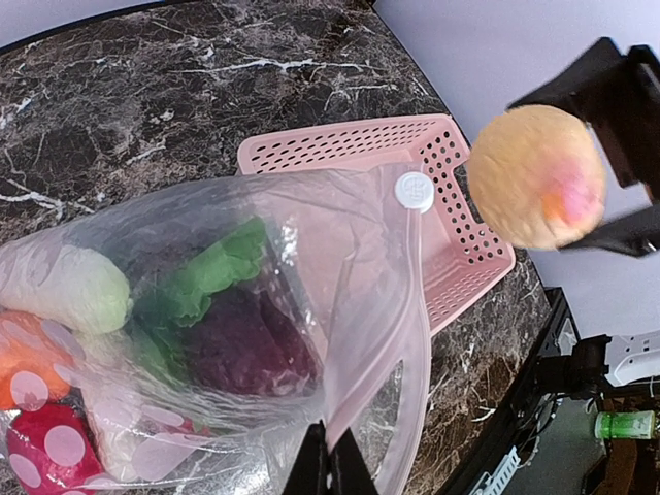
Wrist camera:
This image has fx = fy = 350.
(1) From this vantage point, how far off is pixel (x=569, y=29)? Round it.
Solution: 39 centimetres
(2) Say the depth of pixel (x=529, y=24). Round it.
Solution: 44 centimetres
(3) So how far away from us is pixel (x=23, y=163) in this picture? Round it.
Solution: 24 centimetres
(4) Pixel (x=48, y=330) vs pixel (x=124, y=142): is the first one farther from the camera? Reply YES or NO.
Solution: NO
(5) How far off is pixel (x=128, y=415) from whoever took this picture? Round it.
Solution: 22 centimetres
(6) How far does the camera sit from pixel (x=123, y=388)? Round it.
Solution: 23 centimetres
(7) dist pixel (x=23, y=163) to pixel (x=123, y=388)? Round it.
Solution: 22 centimetres
